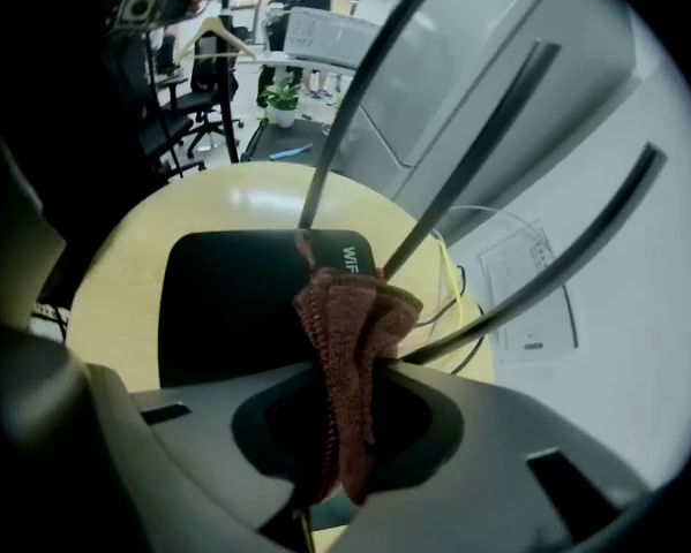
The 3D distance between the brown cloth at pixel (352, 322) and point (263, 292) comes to 74 mm.
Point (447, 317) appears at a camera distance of 200 mm.
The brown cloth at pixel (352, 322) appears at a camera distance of 95 mm.
